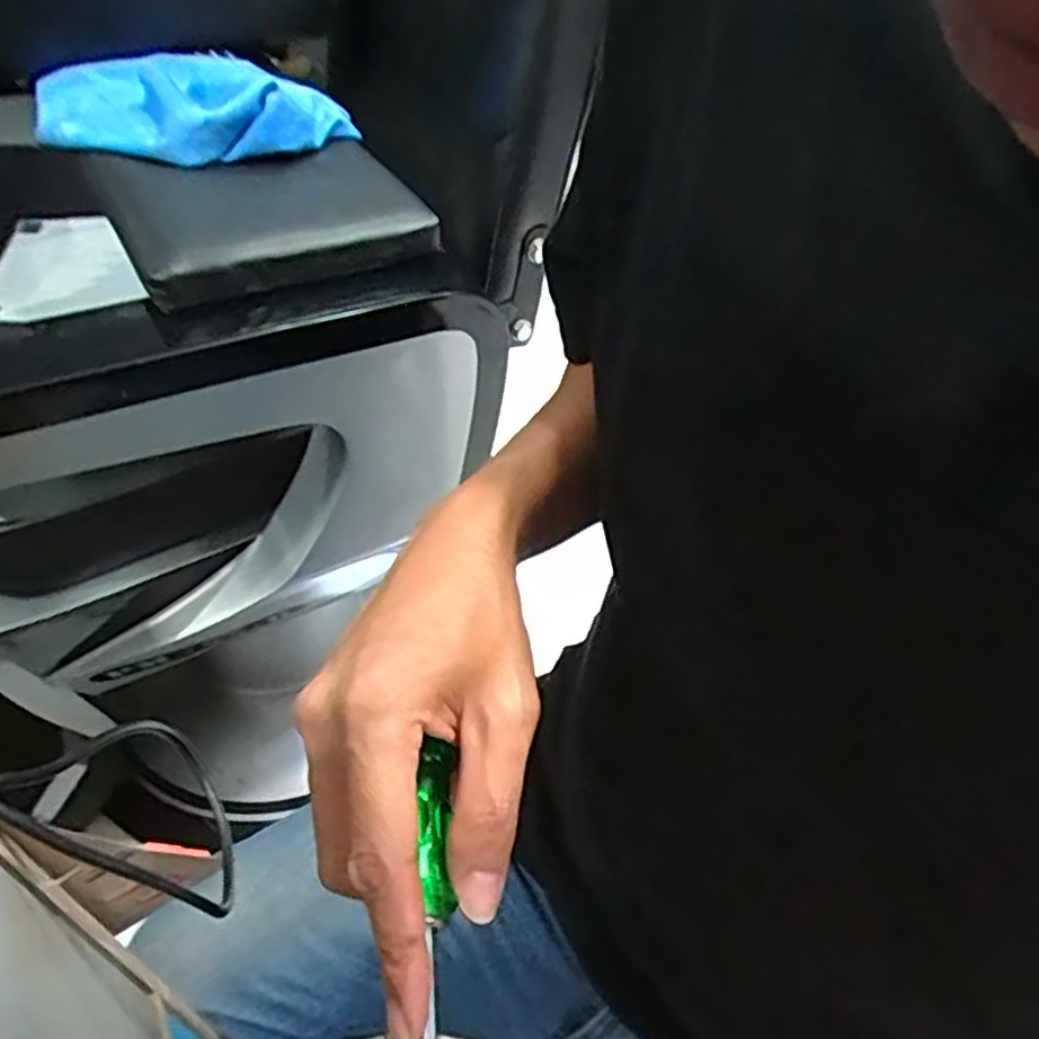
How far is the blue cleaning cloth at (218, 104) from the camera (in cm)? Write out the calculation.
Edge pixels: (34, 126), (349, 114)
Actual span ≈ 26.2 cm
Apparent span = sqrt((349 - 34)^2 + (126 - 114)^2) = 315 px
Focal length ≈ 810 px
Distance = focal length * actual span / apparent span = 810 * 26.2 / 315 = 67.4 cm
